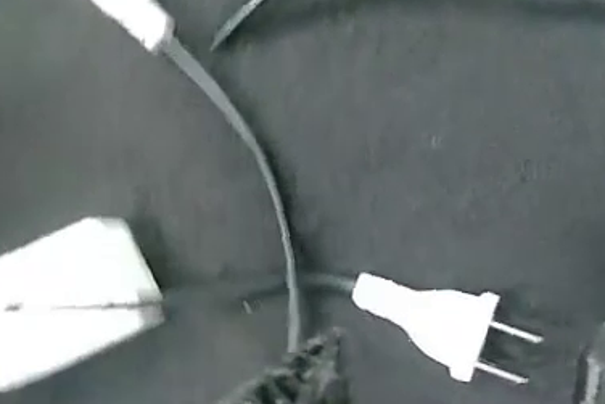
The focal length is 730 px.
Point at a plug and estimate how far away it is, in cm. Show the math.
Pixel: (448, 322)
Edge pixels: (440, 362), (451, 290)
Size in the image = sqrt((451 - 440)^2 + (362 - 290)^2) = 73 px
Real size: about 2.1 cm
Distance = focal length * real size / size in the image = 730 * 2.1 / 73 = 21.0 cm
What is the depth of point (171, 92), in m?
0.21
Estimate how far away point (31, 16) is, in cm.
21.6
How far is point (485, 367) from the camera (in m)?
0.21
